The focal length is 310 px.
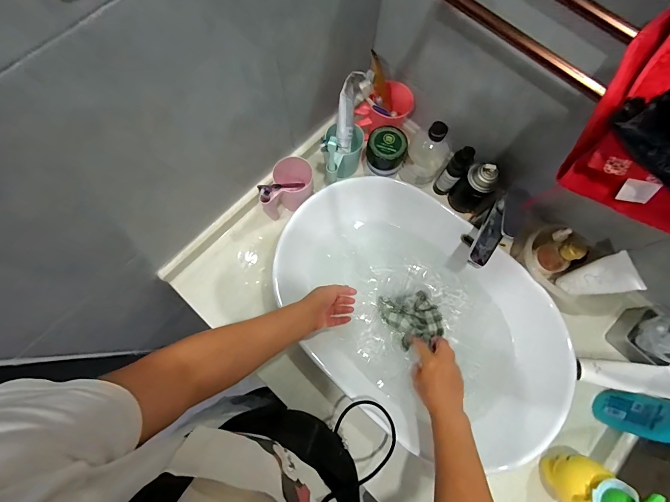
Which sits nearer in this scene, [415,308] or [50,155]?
[50,155]

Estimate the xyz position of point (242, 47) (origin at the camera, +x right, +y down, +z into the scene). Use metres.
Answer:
(-0.120, -0.264, 0.406)

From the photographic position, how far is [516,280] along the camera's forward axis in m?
0.62

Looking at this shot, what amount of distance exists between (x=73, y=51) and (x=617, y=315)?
91.8 centimetres

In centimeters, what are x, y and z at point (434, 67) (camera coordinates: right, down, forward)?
(17.2, -31.7, 54.1)

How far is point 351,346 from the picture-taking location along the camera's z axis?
62.2cm

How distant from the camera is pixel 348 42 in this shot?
610mm

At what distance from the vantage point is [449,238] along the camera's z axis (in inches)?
26.93

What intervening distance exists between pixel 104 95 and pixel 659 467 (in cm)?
90.4

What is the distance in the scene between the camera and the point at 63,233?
39.4cm

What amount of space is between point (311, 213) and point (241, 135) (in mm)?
190

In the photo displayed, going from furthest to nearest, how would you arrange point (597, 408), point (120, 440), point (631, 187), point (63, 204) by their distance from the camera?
point (597, 408) → point (63, 204) → point (631, 187) → point (120, 440)

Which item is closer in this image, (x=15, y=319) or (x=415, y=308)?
(x=15, y=319)

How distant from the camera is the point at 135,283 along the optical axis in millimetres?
563

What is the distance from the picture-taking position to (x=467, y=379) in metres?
0.61

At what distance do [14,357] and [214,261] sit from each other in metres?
0.32

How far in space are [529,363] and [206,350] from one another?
1.816 ft

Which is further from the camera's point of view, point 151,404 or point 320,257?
point 320,257

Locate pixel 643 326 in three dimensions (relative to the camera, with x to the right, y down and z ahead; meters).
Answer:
(0.566, 0.138, 0.574)

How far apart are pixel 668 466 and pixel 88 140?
2.978 ft

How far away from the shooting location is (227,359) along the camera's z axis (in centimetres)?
38.0

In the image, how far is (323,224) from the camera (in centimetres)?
64.1

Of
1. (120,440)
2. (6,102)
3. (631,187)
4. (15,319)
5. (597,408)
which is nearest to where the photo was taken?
(120,440)
